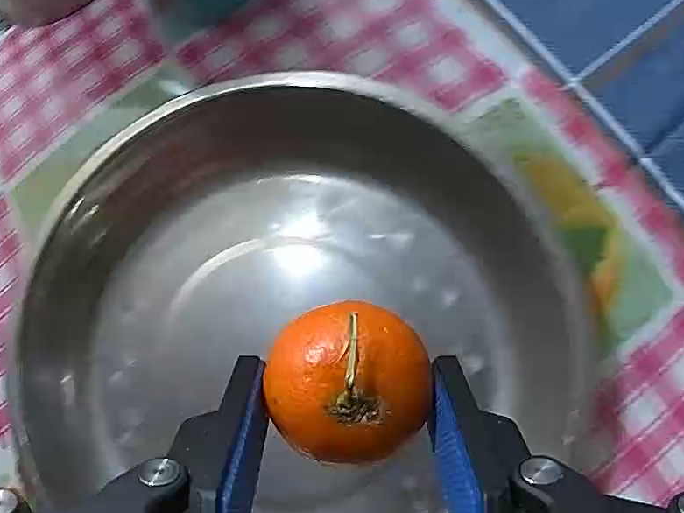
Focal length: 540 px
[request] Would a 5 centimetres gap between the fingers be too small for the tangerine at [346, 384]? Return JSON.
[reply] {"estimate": false}
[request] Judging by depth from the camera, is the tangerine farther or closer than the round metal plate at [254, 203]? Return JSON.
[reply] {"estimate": "closer"}
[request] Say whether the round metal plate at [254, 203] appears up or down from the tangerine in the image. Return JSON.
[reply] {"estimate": "up"}
